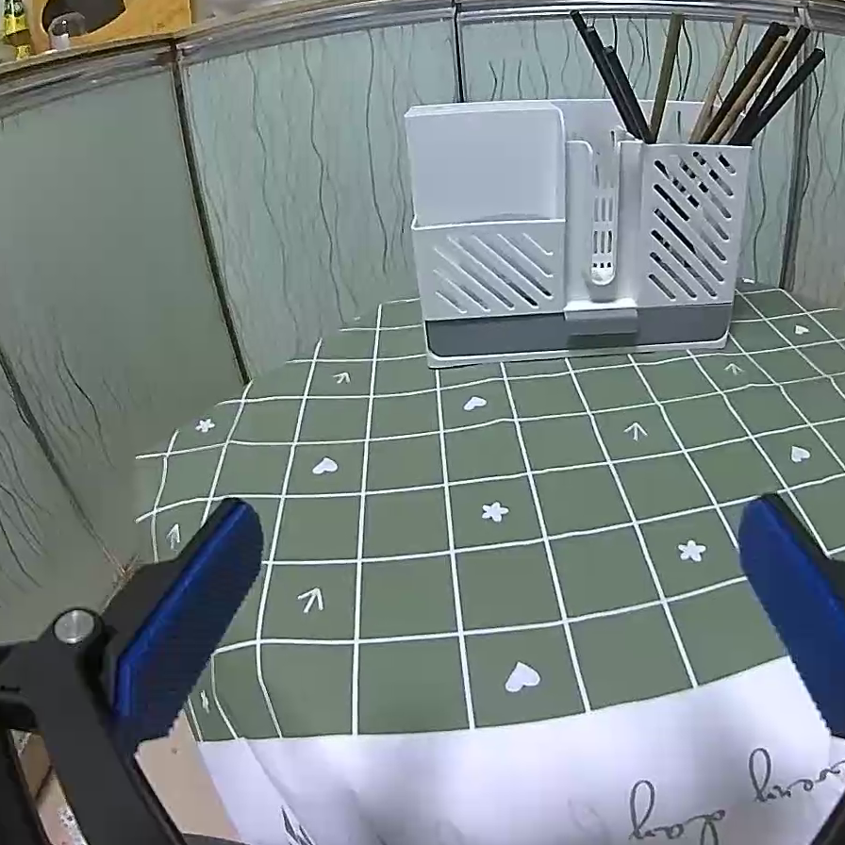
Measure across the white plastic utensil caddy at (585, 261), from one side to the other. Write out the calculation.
Real size ≈ 19.6 cm
Edge pixels: (575, 100), (592, 352)
Apparent size = √((592 - 575)² + (352 - 100)²) = 253 px
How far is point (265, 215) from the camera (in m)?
0.843
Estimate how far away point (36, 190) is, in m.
0.513
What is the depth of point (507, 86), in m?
0.700
